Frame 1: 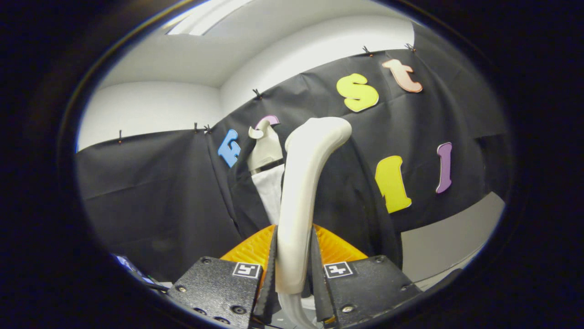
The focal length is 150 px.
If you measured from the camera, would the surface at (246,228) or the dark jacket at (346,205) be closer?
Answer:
the dark jacket at (346,205)
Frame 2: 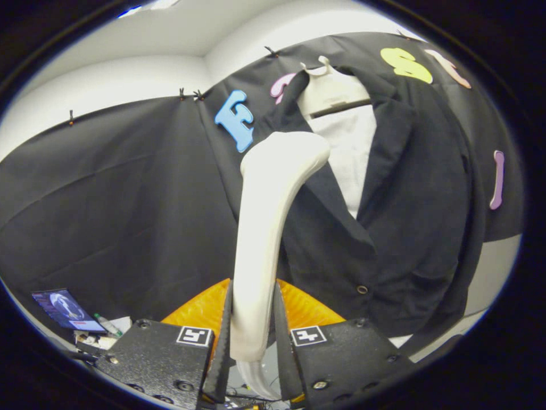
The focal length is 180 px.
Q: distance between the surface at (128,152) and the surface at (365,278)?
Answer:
998 millimetres
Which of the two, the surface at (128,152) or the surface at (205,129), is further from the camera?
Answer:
the surface at (205,129)
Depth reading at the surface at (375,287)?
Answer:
261 millimetres
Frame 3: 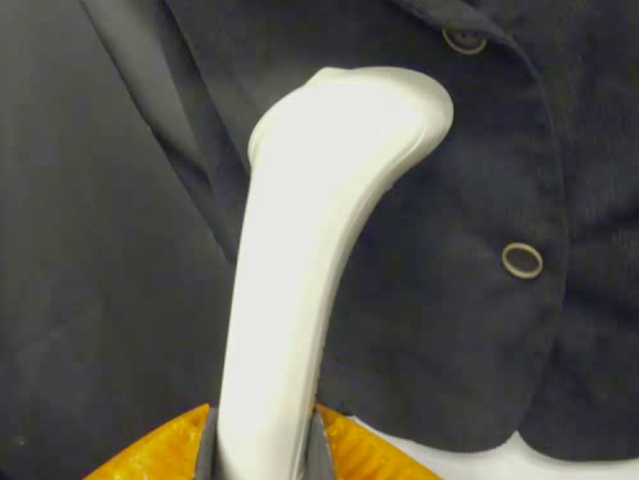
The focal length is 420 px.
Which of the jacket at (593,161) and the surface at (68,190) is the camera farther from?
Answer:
the surface at (68,190)
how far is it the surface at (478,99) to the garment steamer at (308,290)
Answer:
115 millimetres
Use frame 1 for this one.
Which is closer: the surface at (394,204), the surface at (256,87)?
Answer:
the surface at (394,204)
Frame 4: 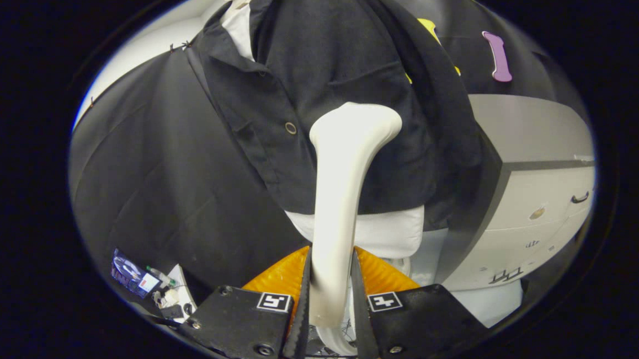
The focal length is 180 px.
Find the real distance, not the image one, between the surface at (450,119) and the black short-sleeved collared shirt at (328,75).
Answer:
171 millimetres
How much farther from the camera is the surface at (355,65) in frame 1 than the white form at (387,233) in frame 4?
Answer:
262 millimetres
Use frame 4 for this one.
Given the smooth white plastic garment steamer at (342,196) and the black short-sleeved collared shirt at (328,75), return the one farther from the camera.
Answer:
the black short-sleeved collared shirt
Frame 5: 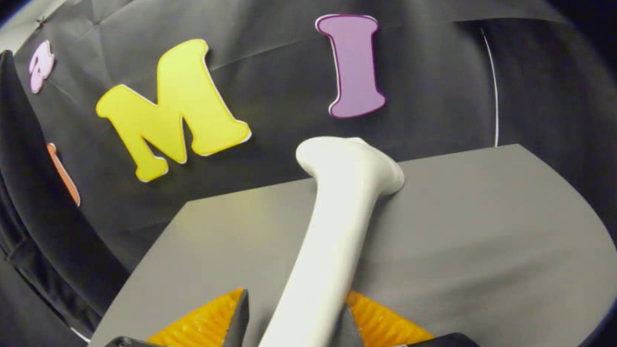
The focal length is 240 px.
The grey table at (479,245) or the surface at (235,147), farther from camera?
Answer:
the surface at (235,147)
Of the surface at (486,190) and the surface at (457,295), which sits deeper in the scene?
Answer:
the surface at (486,190)
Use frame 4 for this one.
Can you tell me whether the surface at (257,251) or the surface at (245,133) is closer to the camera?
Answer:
the surface at (245,133)
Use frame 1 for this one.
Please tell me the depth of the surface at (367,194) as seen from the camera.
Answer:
263 millimetres
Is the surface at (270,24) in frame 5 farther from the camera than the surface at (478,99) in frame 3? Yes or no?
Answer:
yes
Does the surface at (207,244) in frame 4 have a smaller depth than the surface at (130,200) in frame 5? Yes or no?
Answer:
no
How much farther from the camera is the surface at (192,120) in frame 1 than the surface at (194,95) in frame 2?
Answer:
465 millimetres
